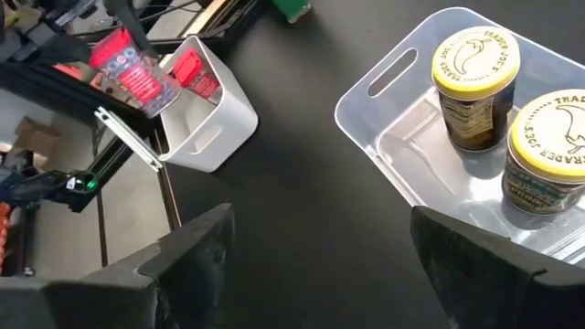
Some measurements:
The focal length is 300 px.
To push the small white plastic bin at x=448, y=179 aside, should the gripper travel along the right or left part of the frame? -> right
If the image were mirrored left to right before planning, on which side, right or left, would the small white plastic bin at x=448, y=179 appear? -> left
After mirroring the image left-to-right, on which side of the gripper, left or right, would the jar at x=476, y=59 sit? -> left
